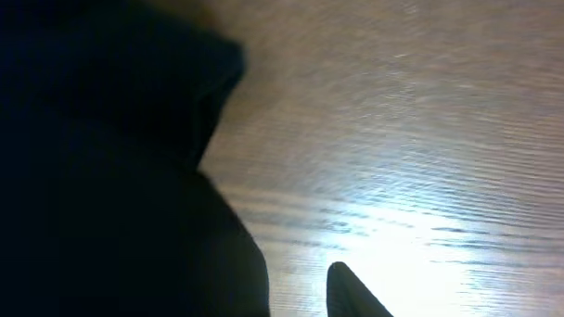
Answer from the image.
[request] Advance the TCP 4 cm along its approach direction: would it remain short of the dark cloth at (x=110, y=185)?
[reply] No
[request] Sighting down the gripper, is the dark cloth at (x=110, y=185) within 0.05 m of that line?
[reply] No
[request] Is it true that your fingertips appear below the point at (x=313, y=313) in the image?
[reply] No
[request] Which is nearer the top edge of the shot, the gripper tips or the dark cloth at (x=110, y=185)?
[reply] The dark cloth at (x=110, y=185)
